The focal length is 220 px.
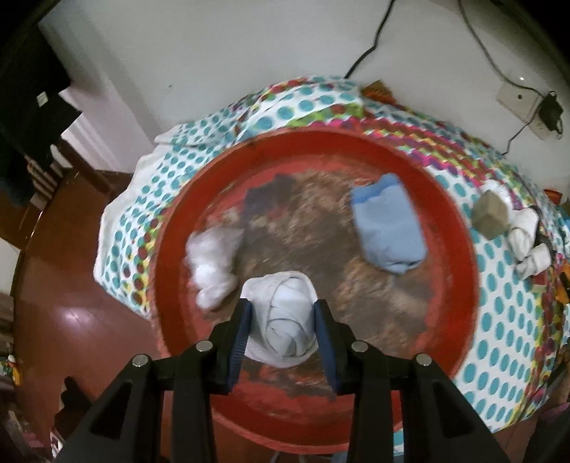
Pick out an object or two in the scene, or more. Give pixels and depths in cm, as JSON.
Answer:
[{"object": "round red plastic tray", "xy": [460, 228], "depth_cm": 17.4}]

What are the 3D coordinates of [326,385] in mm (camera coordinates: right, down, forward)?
(41, 125, 164)

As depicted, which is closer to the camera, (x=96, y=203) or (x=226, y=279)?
(x=226, y=279)

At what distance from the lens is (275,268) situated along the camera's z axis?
209 millimetres

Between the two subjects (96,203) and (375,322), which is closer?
(375,322)

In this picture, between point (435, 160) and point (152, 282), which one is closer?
point (152, 282)

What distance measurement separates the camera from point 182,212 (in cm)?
21.0

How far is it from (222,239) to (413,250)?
167 mm

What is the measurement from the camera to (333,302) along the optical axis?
0.19m

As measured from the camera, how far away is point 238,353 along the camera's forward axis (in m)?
0.08

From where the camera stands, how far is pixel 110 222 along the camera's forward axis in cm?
40.3

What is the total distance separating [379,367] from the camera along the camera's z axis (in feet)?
0.20

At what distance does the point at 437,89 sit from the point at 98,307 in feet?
5.02

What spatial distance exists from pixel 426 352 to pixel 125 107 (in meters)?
0.97

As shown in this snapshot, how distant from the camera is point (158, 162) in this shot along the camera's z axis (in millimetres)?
482

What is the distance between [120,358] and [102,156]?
1113 mm

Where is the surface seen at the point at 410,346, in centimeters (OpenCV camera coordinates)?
(12.5, 9.7, 16.9)

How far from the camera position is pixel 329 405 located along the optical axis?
0.512 ft
